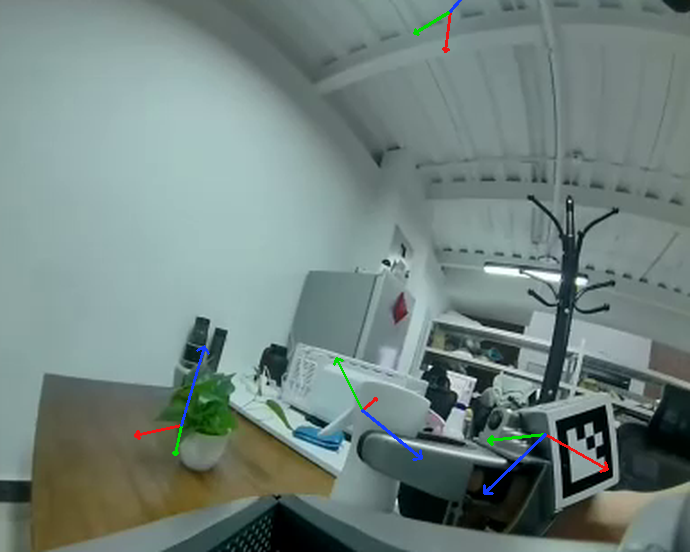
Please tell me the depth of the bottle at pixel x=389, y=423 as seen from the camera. The photo places the bottle at pixel x=389, y=423 at a depth of 176 mm.
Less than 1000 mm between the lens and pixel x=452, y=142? No
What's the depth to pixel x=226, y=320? The distance from the camera to pixel x=226, y=320 is 1231 mm.
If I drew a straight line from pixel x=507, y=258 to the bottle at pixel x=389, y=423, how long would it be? Measured in 3D, the distance from pixel x=507, y=258 to the bottle at pixel x=389, y=423 is 4014 mm.
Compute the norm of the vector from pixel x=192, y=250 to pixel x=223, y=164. The distance of pixel x=192, y=250 from pixel x=223, y=164 is about 450 mm.
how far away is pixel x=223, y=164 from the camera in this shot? The z-distance from the camera to pixel x=223, y=164 is 1212 mm.
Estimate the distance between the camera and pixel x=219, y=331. Along the camera's viewing axis, pixel x=219, y=331 is 1130 mm out.
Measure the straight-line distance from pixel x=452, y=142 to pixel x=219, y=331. A string stretched from pixel x=452, y=142 to pixel x=219, y=331 would measure 2198 mm.
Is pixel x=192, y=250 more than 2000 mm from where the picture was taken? No
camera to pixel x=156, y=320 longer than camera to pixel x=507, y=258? No
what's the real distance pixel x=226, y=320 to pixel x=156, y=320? Measured in 3D, the distance from pixel x=226, y=320 to pixel x=156, y=320 is 358 mm.
